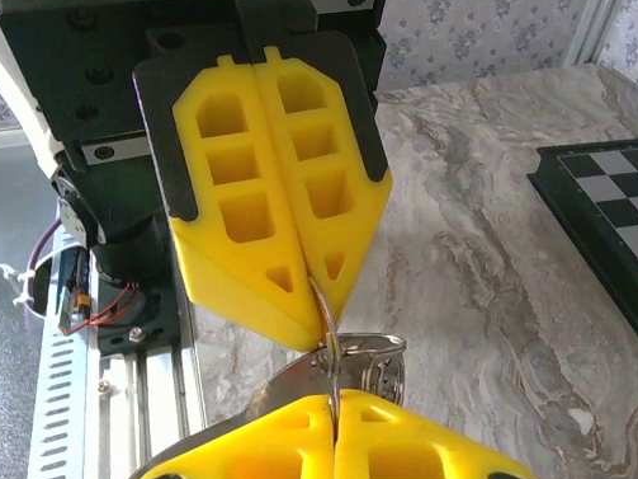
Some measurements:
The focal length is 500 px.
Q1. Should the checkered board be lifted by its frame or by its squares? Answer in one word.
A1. Frame

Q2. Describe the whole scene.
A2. A robot arm with yellow, hollowed-out gripper fingers reaches over a marble-patterned surface, and a second pair of yellow fingers is at the bottom of the view. A shiny metal object is between the two grippers. A black-framed checkered board sits on the right, and metal rails and wiring are on the left.

Q3. Please determine how far apart the spot at pixel [551, 418] and the point @ [368, 366] are.
A3. Approx. 353 millimetres.

Q4. Tell me the distance between the camera and the spot at pixel [551, 418].
A4. Approx. 396 millimetres.

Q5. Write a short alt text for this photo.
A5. Yellow robot gripper fingers hold a shiny metal object above a marble-patterned table.

